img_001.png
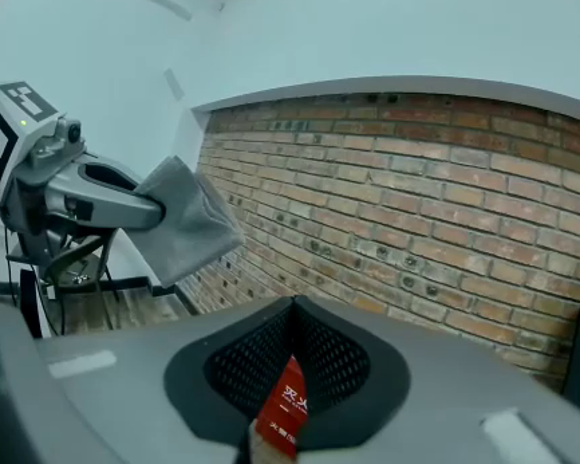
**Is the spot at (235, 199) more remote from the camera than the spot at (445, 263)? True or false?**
True

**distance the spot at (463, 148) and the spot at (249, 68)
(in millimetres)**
975 mm

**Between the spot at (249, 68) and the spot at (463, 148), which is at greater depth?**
The spot at (249, 68)

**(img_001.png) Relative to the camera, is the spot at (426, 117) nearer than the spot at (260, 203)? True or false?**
True

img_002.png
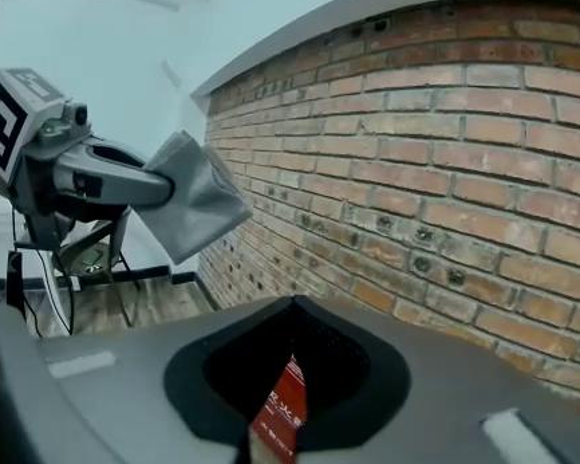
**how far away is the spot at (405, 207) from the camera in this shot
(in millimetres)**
407 mm

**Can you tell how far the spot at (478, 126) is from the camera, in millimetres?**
264 mm

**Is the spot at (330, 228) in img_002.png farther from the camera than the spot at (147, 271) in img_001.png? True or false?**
False

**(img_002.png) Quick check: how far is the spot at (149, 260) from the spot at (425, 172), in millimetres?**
1839 mm

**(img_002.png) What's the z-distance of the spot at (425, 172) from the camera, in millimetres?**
362 mm

